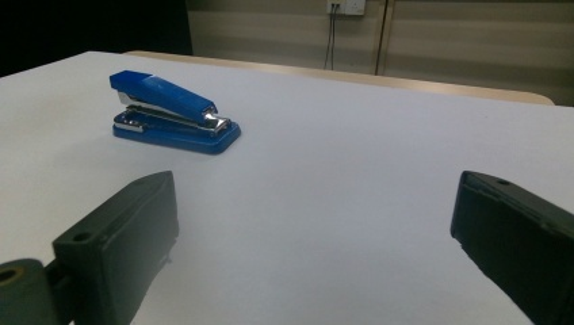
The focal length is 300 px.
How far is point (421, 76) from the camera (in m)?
1.415
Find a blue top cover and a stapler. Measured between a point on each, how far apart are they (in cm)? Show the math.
Blue top cover: pixel (144, 85), depth ≈ 27.7 cm
Stapler: pixel (169, 118), depth ≈ 28.5 cm
Difference in the image plane ≈ 3.7 cm
Depth difference = 28.5 - 27.7 = 0.8 cm
Total distance = √(difference in the image plane² + depth difference²) = √(3.7² + 0.8²) = 3.8 cm
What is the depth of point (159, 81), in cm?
28.5
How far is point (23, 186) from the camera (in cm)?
24.3
